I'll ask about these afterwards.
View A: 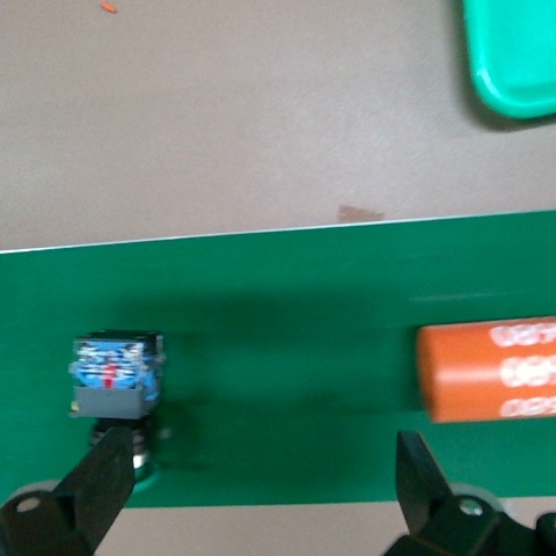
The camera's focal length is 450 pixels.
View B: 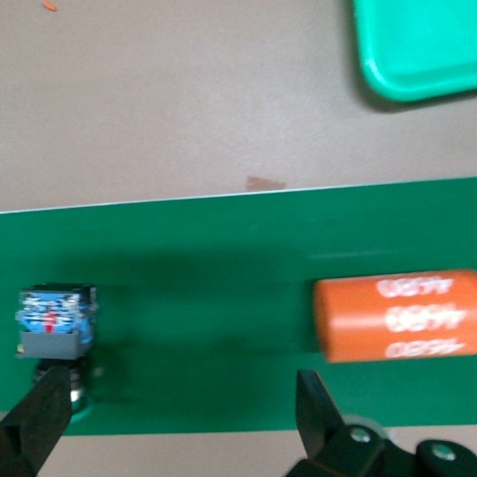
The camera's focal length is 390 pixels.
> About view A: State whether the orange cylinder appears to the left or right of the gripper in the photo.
Right.
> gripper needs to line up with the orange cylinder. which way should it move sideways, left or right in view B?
Right.
